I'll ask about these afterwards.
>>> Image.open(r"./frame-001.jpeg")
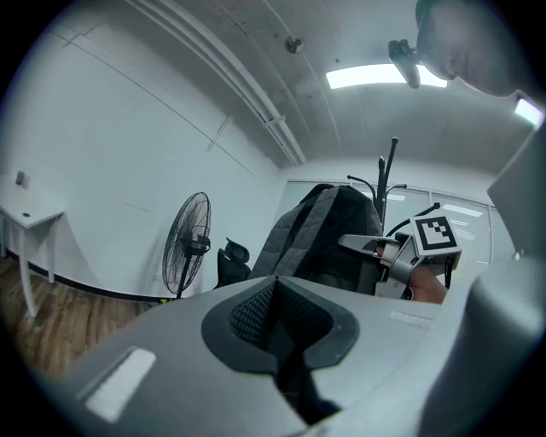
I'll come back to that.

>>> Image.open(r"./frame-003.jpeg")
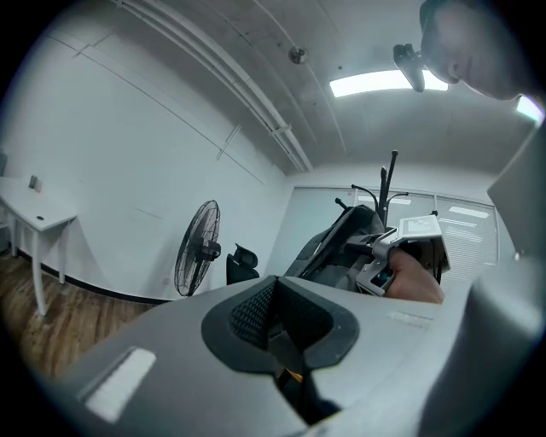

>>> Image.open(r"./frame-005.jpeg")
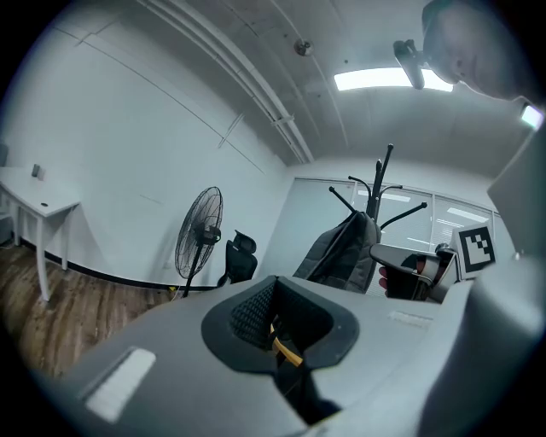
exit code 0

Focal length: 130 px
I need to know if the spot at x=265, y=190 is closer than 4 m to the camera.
Yep
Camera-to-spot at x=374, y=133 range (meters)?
1.61 m
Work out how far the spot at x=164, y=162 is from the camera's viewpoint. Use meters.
1.02 m
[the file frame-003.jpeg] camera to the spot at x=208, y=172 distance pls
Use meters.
1.38 m
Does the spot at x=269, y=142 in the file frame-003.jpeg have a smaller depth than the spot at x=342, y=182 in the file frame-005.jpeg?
Nope
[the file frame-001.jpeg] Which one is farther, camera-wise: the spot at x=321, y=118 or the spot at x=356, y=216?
The spot at x=321, y=118
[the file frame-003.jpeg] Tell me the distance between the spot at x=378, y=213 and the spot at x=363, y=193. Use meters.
1.41 m
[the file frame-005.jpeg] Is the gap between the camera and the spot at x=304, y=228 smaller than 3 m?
Yep
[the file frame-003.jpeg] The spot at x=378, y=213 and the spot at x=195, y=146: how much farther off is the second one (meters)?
0.81 m
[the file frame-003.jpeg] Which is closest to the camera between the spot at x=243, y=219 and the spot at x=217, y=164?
The spot at x=217, y=164
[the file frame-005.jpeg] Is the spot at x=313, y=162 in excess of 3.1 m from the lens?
Nope
